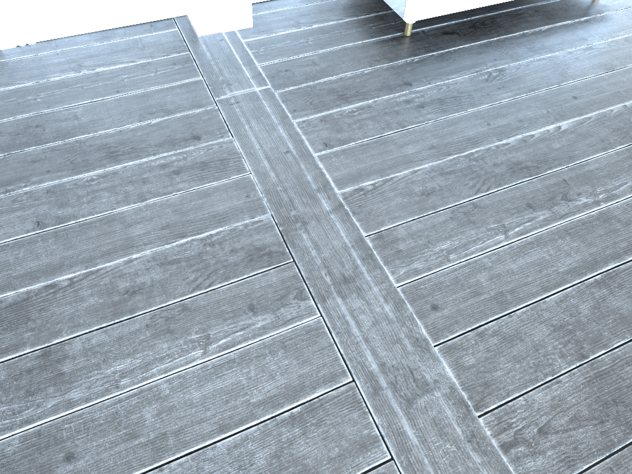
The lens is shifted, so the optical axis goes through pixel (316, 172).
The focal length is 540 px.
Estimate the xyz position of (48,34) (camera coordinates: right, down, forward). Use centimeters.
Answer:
(-102, -52, 206)

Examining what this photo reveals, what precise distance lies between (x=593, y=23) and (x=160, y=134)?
1.86 metres

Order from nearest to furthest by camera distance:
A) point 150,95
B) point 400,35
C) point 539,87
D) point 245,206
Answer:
point 245,206, point 150,95, point 539,87, point 400,35

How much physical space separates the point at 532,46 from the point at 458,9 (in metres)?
0.35

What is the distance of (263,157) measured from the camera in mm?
1680

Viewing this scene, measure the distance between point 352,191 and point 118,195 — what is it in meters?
0.67

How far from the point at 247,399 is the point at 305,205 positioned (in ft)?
1.84

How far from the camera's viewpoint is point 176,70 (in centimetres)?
198

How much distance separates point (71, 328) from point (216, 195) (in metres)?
0.51

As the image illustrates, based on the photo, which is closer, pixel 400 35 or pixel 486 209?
pixel 486 209

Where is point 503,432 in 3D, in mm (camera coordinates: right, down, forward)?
(394, 549, 1143)

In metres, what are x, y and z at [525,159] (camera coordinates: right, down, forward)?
(0.67, -0.04, 1.73)

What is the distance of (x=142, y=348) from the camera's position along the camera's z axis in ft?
4.06

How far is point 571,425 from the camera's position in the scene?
3.80ft

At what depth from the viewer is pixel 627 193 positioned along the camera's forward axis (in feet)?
5.39

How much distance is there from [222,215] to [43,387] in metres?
0.59

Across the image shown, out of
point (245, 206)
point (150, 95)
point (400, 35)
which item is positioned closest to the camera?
point (245, 206)

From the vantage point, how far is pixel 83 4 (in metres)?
2.05

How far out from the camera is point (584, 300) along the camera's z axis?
4.51ft

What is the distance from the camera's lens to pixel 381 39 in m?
2.18

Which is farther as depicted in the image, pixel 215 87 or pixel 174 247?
pixel 215 87

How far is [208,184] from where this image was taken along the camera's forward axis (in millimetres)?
1601

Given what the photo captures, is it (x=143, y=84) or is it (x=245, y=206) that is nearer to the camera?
(x=245, y=206)
